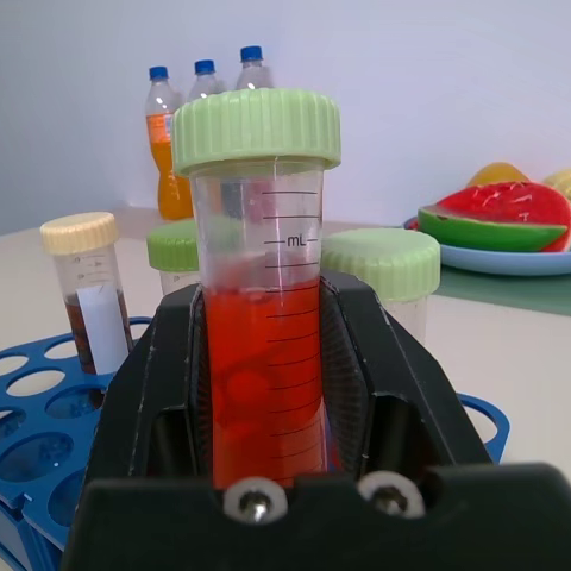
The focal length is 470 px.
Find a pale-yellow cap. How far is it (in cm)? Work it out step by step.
Pixel: (77, 232)
Edge pixels: (43, 241), (115, 225)
Apparent span = √((115 - 43)² + (241 - 225)²) = 74 px
True span ≈ 3.1 cm
Depth = focal length × true span / apparent span = 470 × 3.1 / 74 = 19.7 cm
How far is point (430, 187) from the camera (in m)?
0.569
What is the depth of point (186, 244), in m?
0.157
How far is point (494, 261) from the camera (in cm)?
38.1
